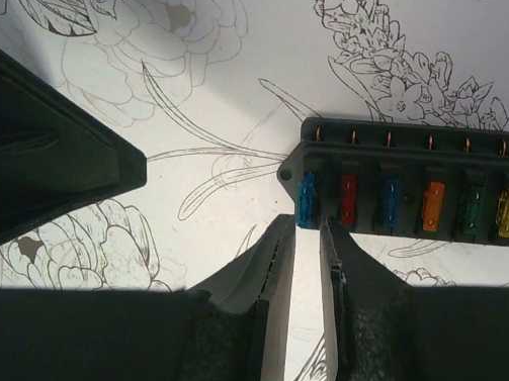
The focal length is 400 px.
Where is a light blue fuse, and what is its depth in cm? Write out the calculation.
Pixel: (308, 184)
Endpoints: (304, 227), (307, 173)
Span in the image = √((307 − 304)² + (227 − 173)²) = 54 px
Physical span ≈ 2.3 cm
Depth = focal length × physical span ÷ span in the image = 400 × 2.3 ÷ 54 = 17.0 cm
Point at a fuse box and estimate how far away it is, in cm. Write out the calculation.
Pixel: (394, 179)
Endpoints: (401, 235), (409, 124)
Span in the image = √((409 − 401)² + (235 − 124)²) = 111 px
Physical span ≈ 4.8 cm
Depth = focal length × physical span ÷ span in the image = 400 × 4.8 ÷ 111 = 17.3 cm
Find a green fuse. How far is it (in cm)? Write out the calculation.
Pixel: (473, 199)
Endpoints: (465, 234), (475, 186)
Span in the image = √((475 − 465)² + (234 − 186)²) = 49 px
Physical span ≈ 2.0 cm
Depth = focal length × physical span ÷ span in the image = 400 × 2.0 ÷ 49 = 16.3 cm
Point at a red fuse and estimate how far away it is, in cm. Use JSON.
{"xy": [348, 181], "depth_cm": 16.4}
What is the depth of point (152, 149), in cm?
19.5
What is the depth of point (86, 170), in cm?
12.2
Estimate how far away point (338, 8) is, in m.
0.169
